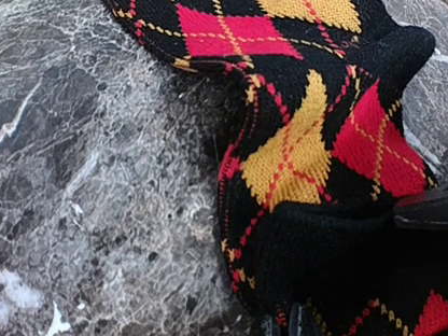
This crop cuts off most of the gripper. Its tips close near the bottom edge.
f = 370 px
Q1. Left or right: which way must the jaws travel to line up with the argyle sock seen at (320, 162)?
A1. right

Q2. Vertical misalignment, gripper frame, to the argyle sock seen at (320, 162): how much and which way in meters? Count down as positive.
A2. -0.032

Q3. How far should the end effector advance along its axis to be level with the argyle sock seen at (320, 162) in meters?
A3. 0.038

